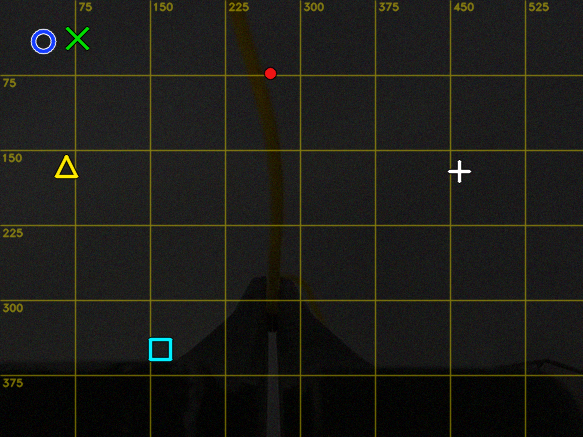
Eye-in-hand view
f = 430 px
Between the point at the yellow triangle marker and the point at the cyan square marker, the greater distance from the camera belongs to the point at the yellow triangle marker.
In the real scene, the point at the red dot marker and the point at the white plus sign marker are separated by 191 millimeters, point to point.
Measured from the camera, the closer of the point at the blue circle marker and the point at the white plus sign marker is the point at the white plus sign marker.
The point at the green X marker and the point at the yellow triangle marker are 146 millimeters apart.
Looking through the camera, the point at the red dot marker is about 405 millimeters away.
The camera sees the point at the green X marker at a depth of 423 millimeters.
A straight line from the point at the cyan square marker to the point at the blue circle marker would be 330 millimeters long.
